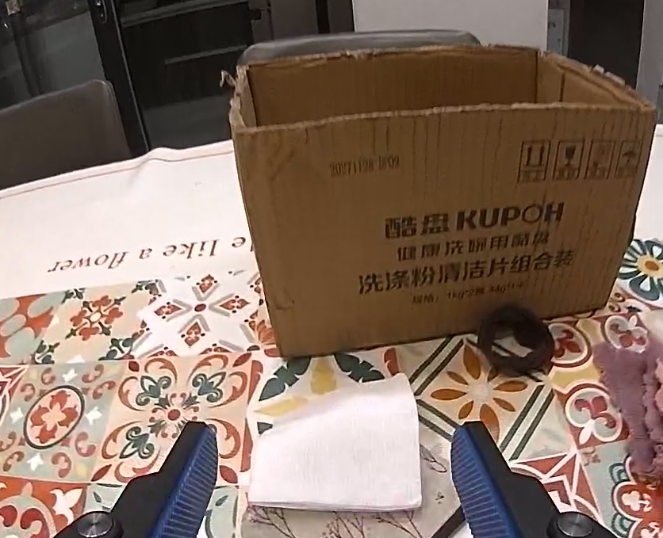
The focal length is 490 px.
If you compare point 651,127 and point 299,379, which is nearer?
point 651,127

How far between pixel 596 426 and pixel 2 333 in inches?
17.99

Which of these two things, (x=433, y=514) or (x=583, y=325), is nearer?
(x=433, y=514)

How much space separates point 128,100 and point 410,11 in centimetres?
93.4

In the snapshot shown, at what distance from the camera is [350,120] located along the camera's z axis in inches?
8.29

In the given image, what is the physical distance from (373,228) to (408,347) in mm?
94

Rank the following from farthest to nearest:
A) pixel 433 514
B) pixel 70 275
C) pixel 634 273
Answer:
pixel 70 275 → pixel 634 273 → pixel 433 514

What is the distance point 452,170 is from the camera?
231mm

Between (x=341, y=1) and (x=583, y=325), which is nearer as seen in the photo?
(x=583, y=325)

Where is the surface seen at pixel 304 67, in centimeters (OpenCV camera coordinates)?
(-1.9, -14.4, 32.8)

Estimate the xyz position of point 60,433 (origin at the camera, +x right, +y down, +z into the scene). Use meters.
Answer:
(-0.175, 0.103, 0.266)

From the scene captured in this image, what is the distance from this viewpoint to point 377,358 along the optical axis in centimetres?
29.8

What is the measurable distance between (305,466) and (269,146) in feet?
0.471

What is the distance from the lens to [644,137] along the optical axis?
0.226 m

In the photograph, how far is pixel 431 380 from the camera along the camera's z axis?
278 millimetres

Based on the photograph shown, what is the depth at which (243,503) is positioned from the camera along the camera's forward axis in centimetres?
22.4

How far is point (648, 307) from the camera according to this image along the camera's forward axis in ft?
1.011

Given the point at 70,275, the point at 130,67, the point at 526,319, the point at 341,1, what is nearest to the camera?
the point at 526,319

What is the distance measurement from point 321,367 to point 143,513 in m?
0.223

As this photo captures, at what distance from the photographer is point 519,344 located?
0.968 feet

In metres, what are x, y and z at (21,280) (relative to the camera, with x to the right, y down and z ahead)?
(-0.309, 0.006, 0.418)

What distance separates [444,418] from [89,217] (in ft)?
1.466

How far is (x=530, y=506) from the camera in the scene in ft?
0.254
